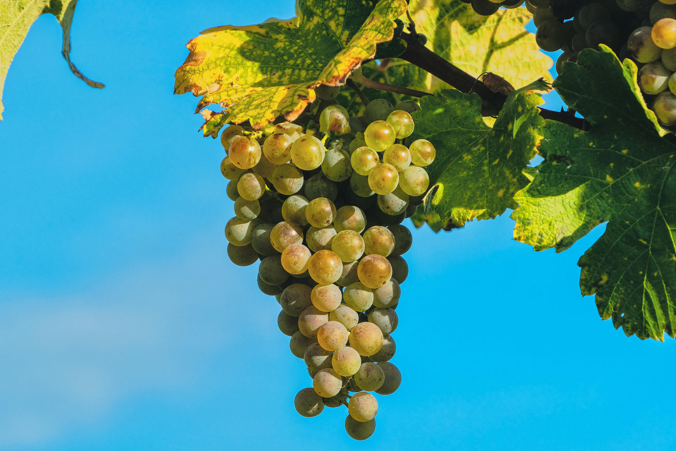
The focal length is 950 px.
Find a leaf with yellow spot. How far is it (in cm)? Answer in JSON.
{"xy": [478, 153], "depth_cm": 44.0}
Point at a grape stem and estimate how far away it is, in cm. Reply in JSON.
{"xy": [471, 82], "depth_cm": 44.9}
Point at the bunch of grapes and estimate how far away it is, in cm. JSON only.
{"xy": [331, 243], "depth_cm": 42.3}
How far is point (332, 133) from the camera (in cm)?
43.7
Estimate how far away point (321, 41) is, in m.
0.445
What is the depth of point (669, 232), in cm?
40.1
